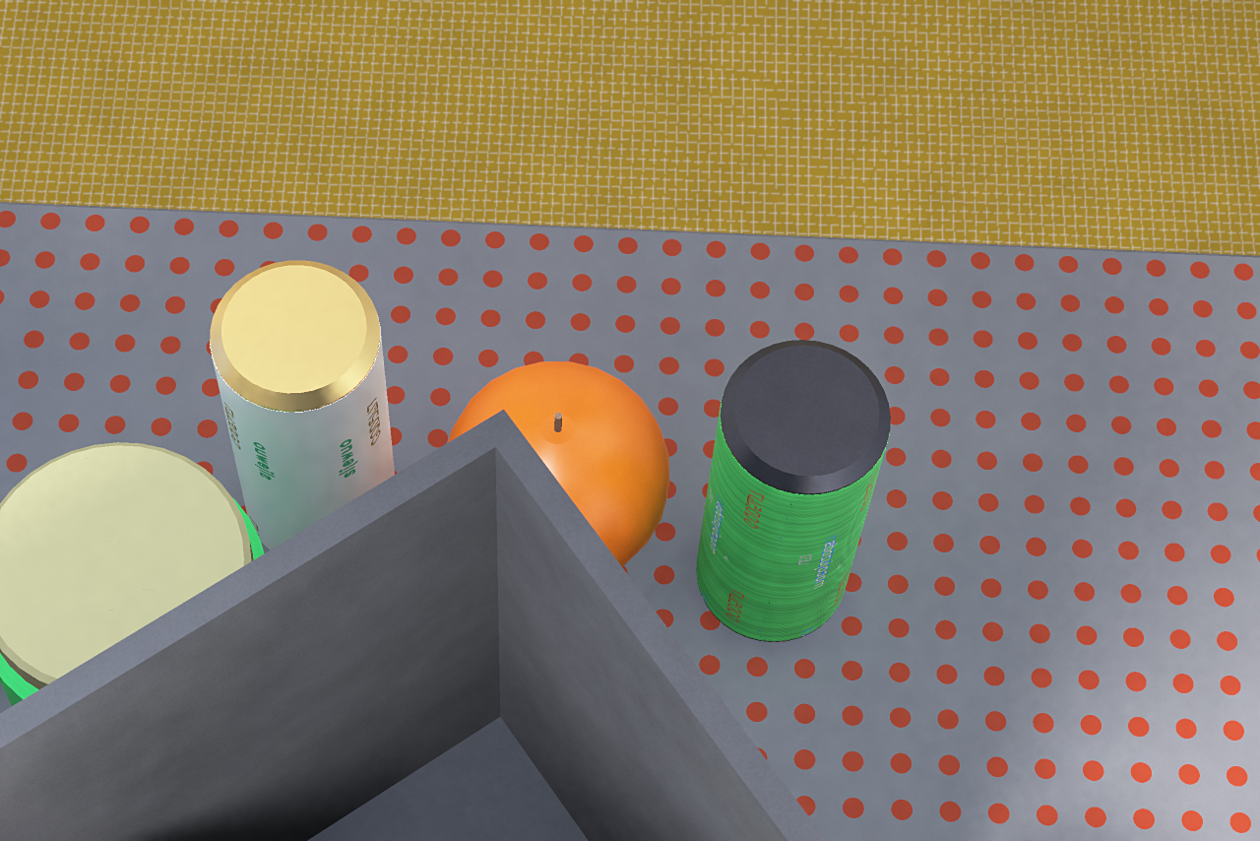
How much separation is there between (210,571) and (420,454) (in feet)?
0.61

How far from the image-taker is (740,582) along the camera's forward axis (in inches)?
35.45

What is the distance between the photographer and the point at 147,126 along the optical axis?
2.08 m

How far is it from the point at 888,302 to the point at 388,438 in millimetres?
210

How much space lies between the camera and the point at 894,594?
952 millimetres

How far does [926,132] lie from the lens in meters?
2.11

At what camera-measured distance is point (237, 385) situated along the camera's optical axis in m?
0.83

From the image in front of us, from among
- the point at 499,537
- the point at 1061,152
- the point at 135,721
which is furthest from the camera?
the point at 1061,152

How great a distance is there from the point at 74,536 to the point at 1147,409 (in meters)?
0.40

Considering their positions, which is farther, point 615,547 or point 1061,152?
point 1061,152

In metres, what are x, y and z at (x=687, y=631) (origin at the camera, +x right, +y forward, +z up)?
(0.020, 0.943, -0.074)

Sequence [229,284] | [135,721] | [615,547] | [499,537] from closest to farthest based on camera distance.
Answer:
1. [135,721]
2. [499,537]
3. [615,547]
4. [229,284]

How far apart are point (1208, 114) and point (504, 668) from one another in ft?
4.53

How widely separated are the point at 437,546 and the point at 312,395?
0.09 meters

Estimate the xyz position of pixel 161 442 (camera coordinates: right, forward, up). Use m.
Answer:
(-0.168, 0.967, -0.008)

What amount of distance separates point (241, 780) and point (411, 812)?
0.343ft

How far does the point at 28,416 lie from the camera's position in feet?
3.18

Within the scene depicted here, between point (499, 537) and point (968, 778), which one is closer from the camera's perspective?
point (499, 537)

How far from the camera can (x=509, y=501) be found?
2.454 feet

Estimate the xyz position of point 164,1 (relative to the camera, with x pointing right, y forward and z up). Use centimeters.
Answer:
(-36.8, 213.3, 33.1)

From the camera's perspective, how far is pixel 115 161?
2068 mm

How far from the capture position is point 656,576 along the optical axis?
95.2 centimetres

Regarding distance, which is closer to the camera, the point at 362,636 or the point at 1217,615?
the point at 362,636
